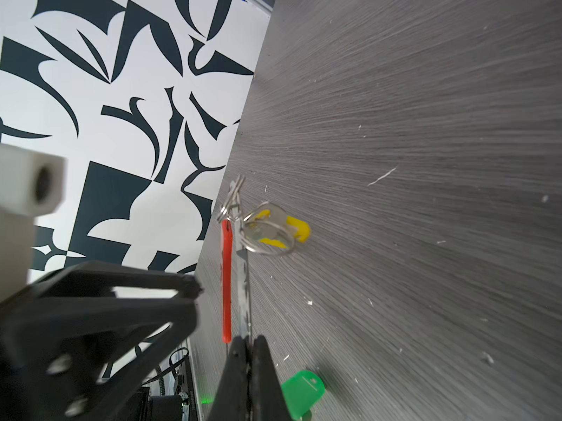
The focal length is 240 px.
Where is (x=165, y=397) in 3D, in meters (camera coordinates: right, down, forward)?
(-0.187, 0.285, 0.356)

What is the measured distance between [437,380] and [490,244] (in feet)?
0.23

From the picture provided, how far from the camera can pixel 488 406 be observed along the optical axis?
4.61 inches

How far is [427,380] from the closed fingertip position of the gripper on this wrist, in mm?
106

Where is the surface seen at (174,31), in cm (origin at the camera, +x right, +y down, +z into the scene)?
(-24.2, -38.0, 50.7)

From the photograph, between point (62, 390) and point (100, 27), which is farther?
point (100, 27)

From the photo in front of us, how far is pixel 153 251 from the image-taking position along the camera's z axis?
588 millimetres

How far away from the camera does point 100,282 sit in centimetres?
13.8

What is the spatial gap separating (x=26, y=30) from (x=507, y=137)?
709mm

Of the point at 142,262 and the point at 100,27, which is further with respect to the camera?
the point at 142,262

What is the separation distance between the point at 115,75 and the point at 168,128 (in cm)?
14.3

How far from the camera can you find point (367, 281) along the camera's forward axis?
17.9cm

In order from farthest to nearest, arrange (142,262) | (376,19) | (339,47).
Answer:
(142,262)
(339,47)
(376,19)

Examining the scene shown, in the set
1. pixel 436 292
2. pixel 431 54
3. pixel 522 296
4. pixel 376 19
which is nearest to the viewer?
pixel 522 296

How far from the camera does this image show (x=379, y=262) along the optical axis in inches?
6.91

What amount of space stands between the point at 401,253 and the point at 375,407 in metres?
0.09

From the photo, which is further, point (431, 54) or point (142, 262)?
point (142, 262)

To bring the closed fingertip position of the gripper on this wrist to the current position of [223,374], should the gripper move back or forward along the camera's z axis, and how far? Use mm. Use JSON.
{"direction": "back", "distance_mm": 21}

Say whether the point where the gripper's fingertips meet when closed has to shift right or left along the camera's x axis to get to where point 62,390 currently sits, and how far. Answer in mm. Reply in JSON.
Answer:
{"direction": "left", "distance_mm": 85}

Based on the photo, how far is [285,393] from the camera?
17.2 centimetres

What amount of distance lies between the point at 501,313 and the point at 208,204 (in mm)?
594

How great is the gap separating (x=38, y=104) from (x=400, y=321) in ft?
2.22

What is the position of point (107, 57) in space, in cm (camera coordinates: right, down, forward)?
(-37.0, -30.6, 45.8)

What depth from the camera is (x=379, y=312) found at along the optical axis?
0.17m

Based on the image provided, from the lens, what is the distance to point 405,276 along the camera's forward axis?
15.9 centimetres

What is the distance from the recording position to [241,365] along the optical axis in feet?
0.24

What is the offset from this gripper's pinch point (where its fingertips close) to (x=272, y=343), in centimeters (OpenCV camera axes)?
(0.4, 8.0, 15.6)
